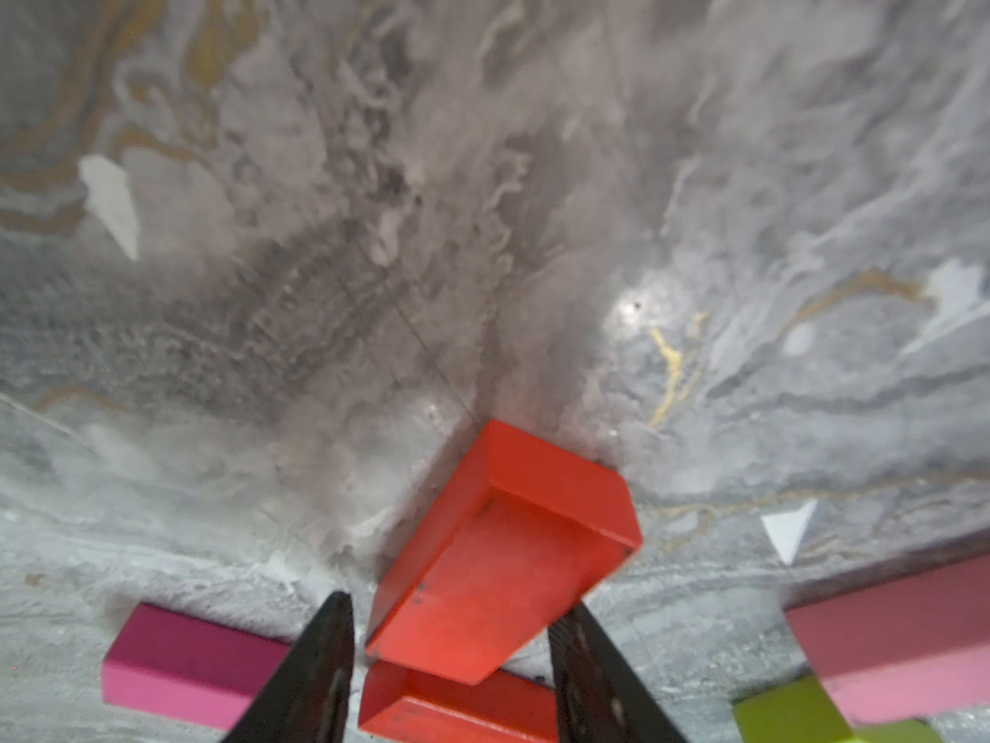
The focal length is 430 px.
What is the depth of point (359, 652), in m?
0.126
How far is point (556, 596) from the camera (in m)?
0.079
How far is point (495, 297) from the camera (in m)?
0.063
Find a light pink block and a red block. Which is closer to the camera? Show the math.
Light pink block: at (186, 668), depth ≈ 11.2 cm
Red block: at (527, 528), depth ≈ 7.0 cm
Comparison: 7.0 < 11.2
Answer: red block
